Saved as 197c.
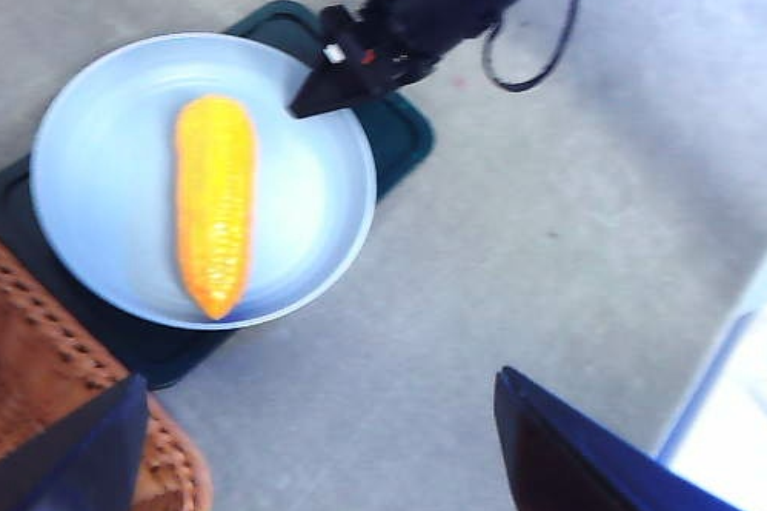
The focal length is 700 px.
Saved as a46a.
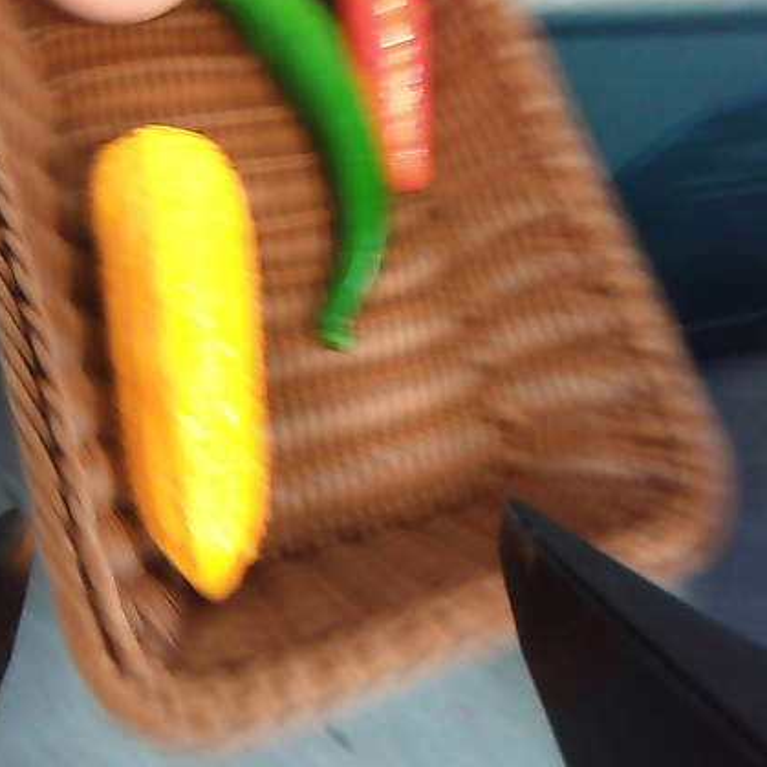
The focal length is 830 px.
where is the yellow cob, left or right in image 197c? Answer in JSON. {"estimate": "left"}
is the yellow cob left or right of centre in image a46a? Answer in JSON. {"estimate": "left"}
